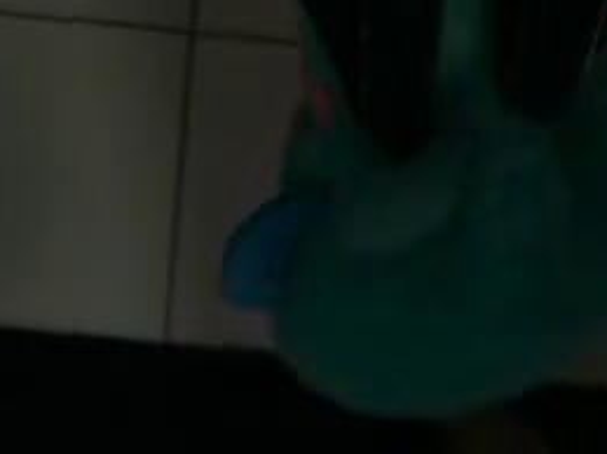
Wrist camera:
Input: Find the depth of the spot at pixel 282,277. Answer in inches. Just the number.
Output: 4.7
Input: Has the spot at pixel 390,146 got more than 5 in of space between it and the camera?
Output: No
Input: camera to the spot at pixel 155,136 distance pls
Answer in inches. Just the number.
Output: 26.6
Input: distance from camera to the spot at pixel 198,87, in inches? Just the number.
Output: 26.2
Input: For this image, determine the depth of the spot at pixel 221,179. Answer in inches. Just the number.
Output: 26.6
Input: distance camera the spot at pixel 151,188
Answer in inches. Just the number.
Output: 26.8
Input: Distance of the spot at pixel 249,270 from the lens, in inches? Just the number.
Output: 4.8
Input: Quick check: how far is the spot at pixel 249,270 from the spot at pixel 155,136, in inches? Just the number.
Output: 22.3
